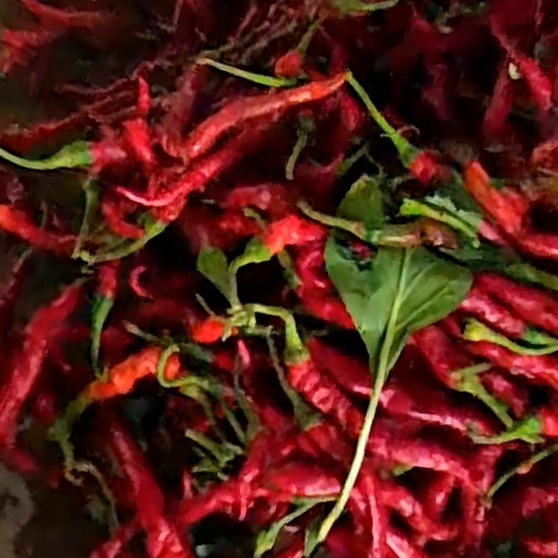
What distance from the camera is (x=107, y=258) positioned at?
383 mm

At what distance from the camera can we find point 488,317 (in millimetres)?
313

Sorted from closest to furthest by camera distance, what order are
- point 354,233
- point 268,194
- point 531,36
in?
point 354,233 < point 268,194 < point 531,36

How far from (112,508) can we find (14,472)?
0.054 m

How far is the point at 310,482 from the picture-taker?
0.308 metres

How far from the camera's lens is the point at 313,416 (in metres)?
0.322

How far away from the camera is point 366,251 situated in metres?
0.308

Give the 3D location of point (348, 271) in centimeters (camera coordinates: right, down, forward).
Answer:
(2.8, -0.3, 30.6)

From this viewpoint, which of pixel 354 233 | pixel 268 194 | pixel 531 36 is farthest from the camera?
pixel 531 36

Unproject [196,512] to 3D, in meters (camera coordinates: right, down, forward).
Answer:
(-0.035, 0.101, 0.346)

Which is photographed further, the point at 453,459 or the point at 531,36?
the point at 531,36

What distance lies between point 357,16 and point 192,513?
0.883ft

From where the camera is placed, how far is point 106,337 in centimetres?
40.0

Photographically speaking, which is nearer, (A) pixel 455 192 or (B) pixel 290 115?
(A) pixel 455 192

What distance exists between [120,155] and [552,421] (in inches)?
8.94

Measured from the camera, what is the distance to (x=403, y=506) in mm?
321

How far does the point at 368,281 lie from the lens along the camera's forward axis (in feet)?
1.007

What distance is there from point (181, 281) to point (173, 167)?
0.055 metres

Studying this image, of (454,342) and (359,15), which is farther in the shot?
(359,15)

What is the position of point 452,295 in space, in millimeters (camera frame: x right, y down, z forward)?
(72, 7, 309)

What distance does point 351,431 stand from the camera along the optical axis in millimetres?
314

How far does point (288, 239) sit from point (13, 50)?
0.985 feet

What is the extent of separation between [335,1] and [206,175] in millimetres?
130
